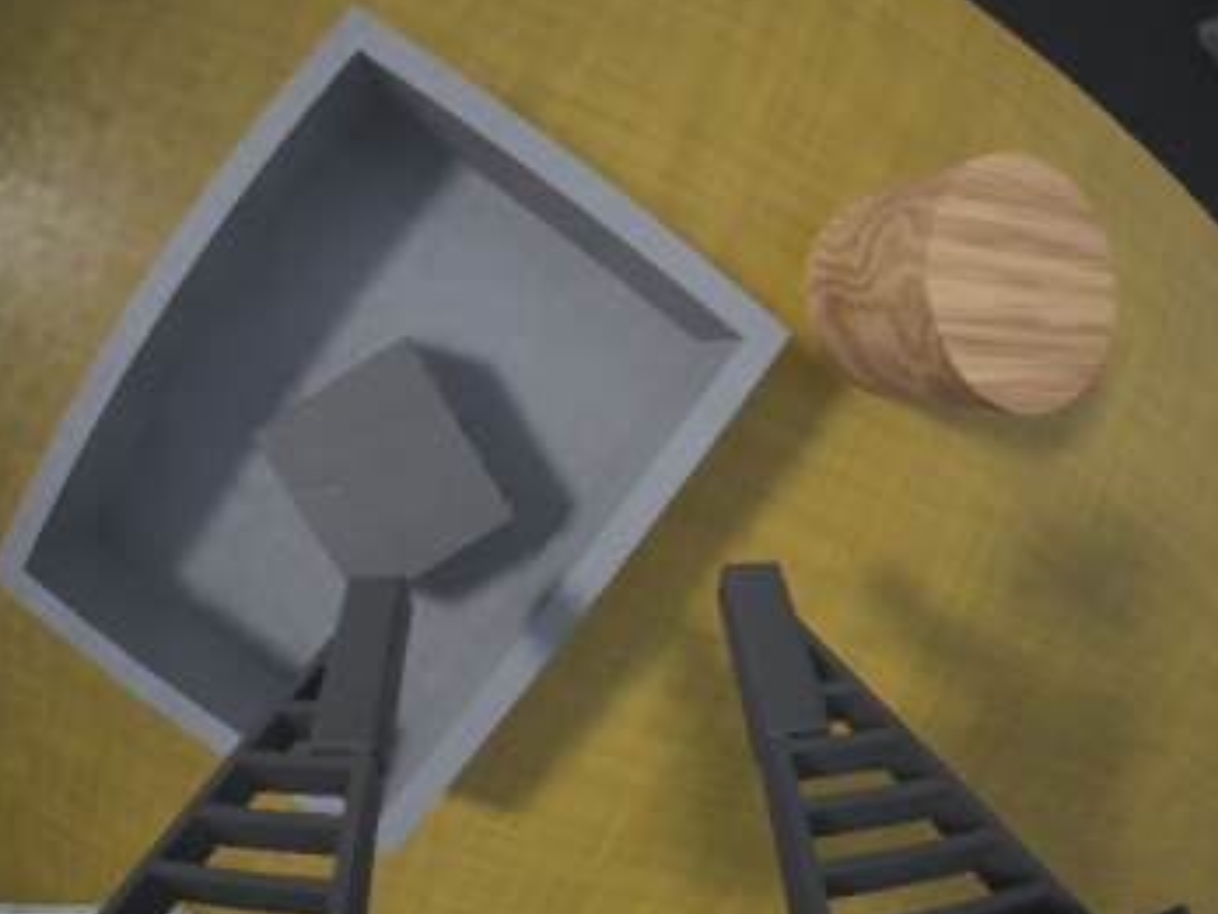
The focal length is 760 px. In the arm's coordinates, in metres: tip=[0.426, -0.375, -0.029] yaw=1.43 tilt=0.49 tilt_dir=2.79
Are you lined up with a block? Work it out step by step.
Block: pixel (386, 467)
Spot straight below the gripper: (531, 510)
Error right in the picture ≈ -0.029 m
Error up in the picture ≈ 0.015 m
Picture right, in the arm's axes = (cos(yaw), sin(yaw)) = (cos(1.43), sin(1.43)) = (0.140, 0.990)
Picture up, in the arm's axes = (-sin(yaw), cos(yaw)) = (-0.990, 0.140)
Move = error right × picture right + error up × picture up = -0.029 × (0.140, 0.990) + 0.015 × (-0.990, 0.140) = (-0.019, -0.027) m
Target = tip + move = (0.426, -0.375) + (-0.019, -0.027) = (0.407, -0.402) m
Length of the move = √((-0.019)² + (-0.027)²) = 0.033 m
Lined up (within 0.02 m)? 0.033 ≥ 0.02, so no
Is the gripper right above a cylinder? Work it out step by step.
Cylinder: pixel (967, 288)
Spot straight below the gripper: (531, 510)
Error right in the picture ≈ 0.079 m
Error up in the picture ≈ 0.048 m
Picture right, in the arm's axes = (cos(yaw), sin(yaw)) = (cos(1.43), sin(1.43)) = (0.140, 0.990)
Picture up, in the arm's axes = (-sin(yaw), cos(yaw)) = (-0.990, 0.140)
Move = error right × picture right + error up × picture up = 0.079 × (0.140, 0.990) + 0.048 × (-0.990, 0.140) = (-0.036, 0.085) m
Target = tip + move = (0.426, -0.375) + (-0.036, 0.085) = (0.390, -0.290) m
Length of the move = √((-0.036)² + 0.085²) = 0.092 m
Lined up (within 0.02 m)? 0.092 ≥ 0.02, so no
